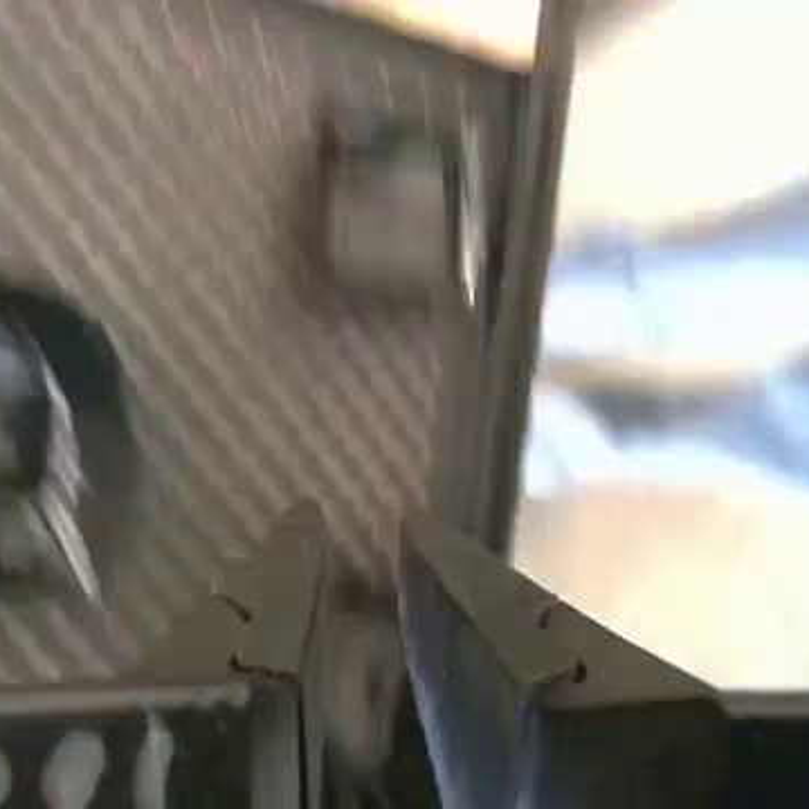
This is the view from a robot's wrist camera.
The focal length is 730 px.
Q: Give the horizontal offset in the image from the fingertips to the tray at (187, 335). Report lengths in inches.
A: 1.9 left
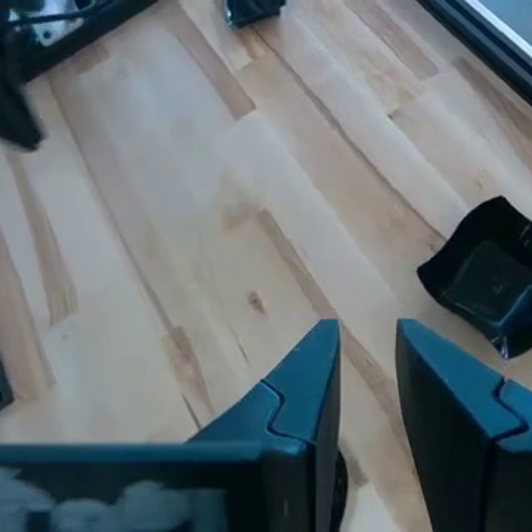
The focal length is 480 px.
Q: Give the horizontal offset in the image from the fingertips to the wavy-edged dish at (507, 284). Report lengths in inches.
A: 4.5 right
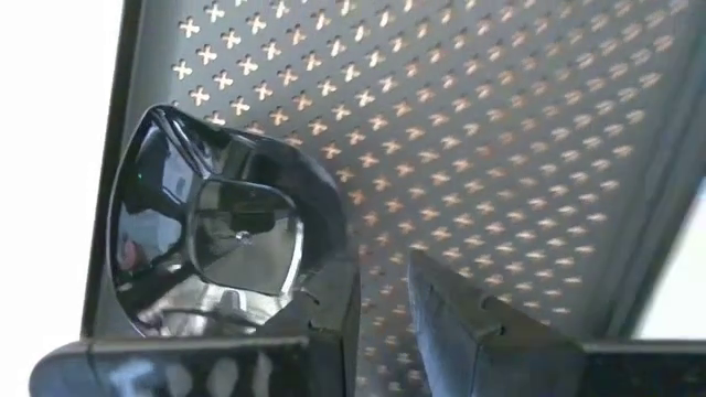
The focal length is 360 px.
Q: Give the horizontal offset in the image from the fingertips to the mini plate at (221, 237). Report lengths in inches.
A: 2.6 left
